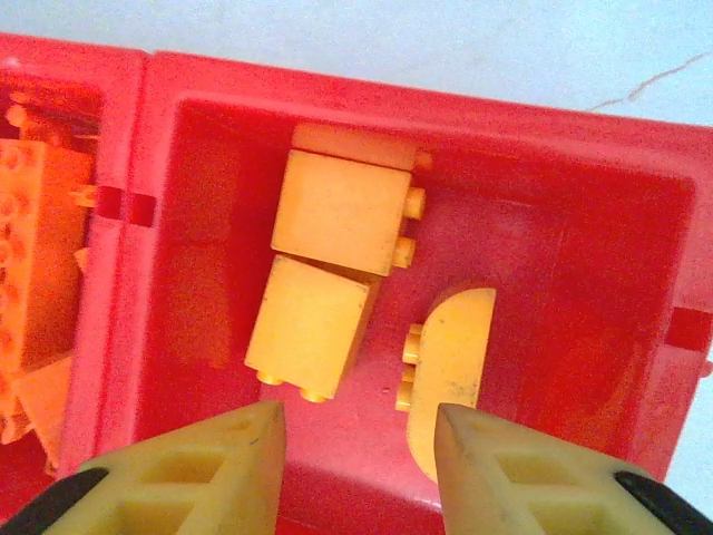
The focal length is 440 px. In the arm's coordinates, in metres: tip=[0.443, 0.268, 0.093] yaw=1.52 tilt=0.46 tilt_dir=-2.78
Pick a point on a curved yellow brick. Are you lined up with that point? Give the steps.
Curved yellow brick: pixel (451, 340)
Going straight down, the gripper lands at: (397, 348)
Error right in the image ~ 0.019 m
Error up in the image ~ 0.010 m
Image right, in the arm's axes = (cos(yaw), sin(yaw)) = (cos(1.52), sin(1.52)) = (0.051, 0.999)
Image up, in the arm's axes = (-sin(yaw), cos(yaw)) = (-0.999, 0.051)
Move = error right * image right + error up * image up = 0.019 * (0.051, 0.999) + 0.010 * (-0.999, 0.051) = (-0.009, 0.019) m
Goal = tip + move = (0.443, 0.268) + (-0.009, 0.019) = (0.434, 0.287) m
Distance to move = sqrt((-0.009)**2 + 0.019**2) = 0.021 m
Lined up (within 0.02 m)? 0.021 >= 0.02, so no
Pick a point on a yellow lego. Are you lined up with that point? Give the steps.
Yellow lego: pixel (310, 326)
Going straight down, the gripper lands at: (397, 348)
Error right in the image ~ -0.024 m
Error up in the image ~ 0.013 m
Image right, in the arm's axes = (cos(yaw), sin(yaw)) = (cos(1.52), sin(1.52)) = (0.051, 0.999)
Image up, in the arm's axes = (-sin(yaw), cos(yaw)) = (-0.999, 0.051)
Move = error right * image right + error up * image up = -0.024 * (0.051, 0.999) + 0.013 * (-0.999, 0.051) = (-0.014, -0.023) m
Goal = tip + move = (0.443, 0.268) + (-0.014, -0.023) = (0.429, 0.245) m
Distance to move = sqrt((-0.014)**2 + (-0.023)**2) = 0.027 m
Lined up (within 0.02 m)? 0.027 >= 0.02, so no
